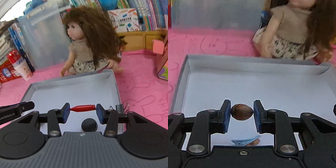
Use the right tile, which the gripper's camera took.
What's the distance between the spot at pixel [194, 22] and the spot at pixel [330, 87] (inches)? 14.0 in
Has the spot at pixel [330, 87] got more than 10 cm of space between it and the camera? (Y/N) Y
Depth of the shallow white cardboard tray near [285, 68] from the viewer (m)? 0.299 m
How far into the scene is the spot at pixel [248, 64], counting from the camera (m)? 0.281 m
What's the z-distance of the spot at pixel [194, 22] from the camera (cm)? 35.2 cm
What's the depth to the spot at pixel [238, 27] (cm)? 38.4 cm
